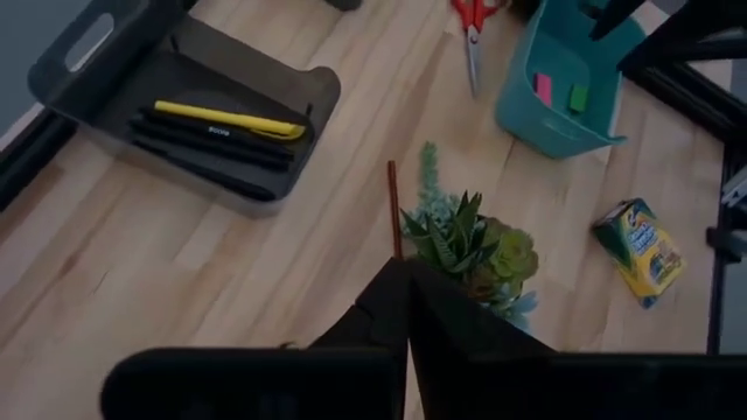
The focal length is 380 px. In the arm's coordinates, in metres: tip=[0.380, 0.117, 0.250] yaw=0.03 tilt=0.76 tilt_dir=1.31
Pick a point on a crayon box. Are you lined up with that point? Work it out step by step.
Crayon box: pixel (632, 235)
Going straight down, the gripper lands at: (313, 334)
Offset right in the picture ≈ 0.368 m
Offset up in the picture ≈ 0.115 m
Picture right, in the arm's axes = (cos(yaw), sin(yaw)) = (cos(0.03), sin(0.03)) = (1.000, 0.030)
Picture up, in the arm's axes = (-sin(yaw), cos(yaw)) = (-0.030, 1.000)
Move = offset right × picture right + offset up × picture up = 0.368 × (1.000, 0.030) + 0.115 × (-0.030, 1.000) = (0.365, 0.126) m
New position = tip + move = (0.380, 0.117) + (0.365, 0.126) = (0.745, 0.243) m
Length of the move = √(0.365² + 0.126²) = 0.386 m
Lined up (within 0.02 m)? 0.386 ≥ 0.02, so no
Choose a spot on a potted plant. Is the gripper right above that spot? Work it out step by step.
Potted plant: pixel (470, 246)
Going straight down, the gripper lands at: (313, 334)
Offset right in the picture ≈ 0.112 m
Offset up in the picture ≈ 0.063 m
Picture right, in the arm's axes = (cos(yaw), sin(yaw)) = (cos(0.03), sin(0.03)) = (1.000, 0.030)
Picture up, in the arm's axes = (-sin(yaw), cos(yaw)) = (-0.030, 1.000)
Move = offset right × picture right + offset up × picture up = 0.112 × (1.000, 0.030) + 0.063 × (-0.030, 1.000) = (0.110, 0.066) m
New position = tip + move = (0.380, 0.117) + (0.110, 0.066) = (0.490, 0.183) m
Length of the move = √(0.110² + 0.066²) = 0.128 m
Lined up (within 0.02 m)? 0.128 ≥ 0.02, so no
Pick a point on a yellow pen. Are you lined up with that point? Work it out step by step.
Yellow pen: pixel (281, 130)
Going straight down, the gripper lands at: (313, 334)
Offset right in the picture ≈ -0.044 m
Offset up in the picture ≈ 0.187 m
Picture right, in the arm's axes = (cos(yaw), sin(yaw)) = (cos(0.03), sin(0.03)) = (1.000, 0.030)
Picture up, in the arm's axes = (-sin(yaw), cos(yaw)) = (-0.030, 1.000)
Move = offset right × picture right + offset up × picture up = -0.044 × (1.000, 0.030) + 0.187 × (-0.030, 1.000) = (-0.050, 0.186) m
New position = tip + move = (0.380, 0.117) + (-0.050, 0.186) = (0.330, 0.303) m
Length of the move = √((-0.050)² + 0.186²) = 0.193 m
Lined up (within 0.02 m)? 0.193 ≥ 0.02, so no
